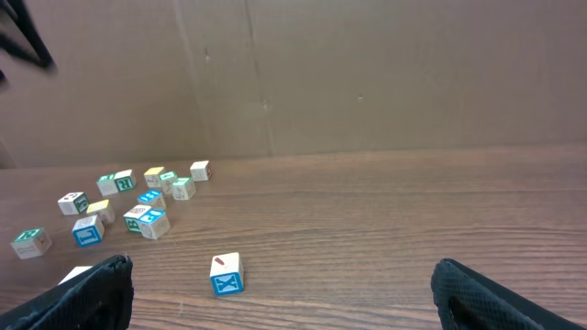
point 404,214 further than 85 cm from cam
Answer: no
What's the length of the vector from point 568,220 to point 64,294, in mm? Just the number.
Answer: 488
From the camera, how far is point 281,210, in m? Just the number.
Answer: 0.460
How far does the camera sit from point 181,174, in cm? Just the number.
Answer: 63.0
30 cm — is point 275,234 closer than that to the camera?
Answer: no
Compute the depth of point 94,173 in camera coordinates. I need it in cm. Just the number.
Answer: 69.9
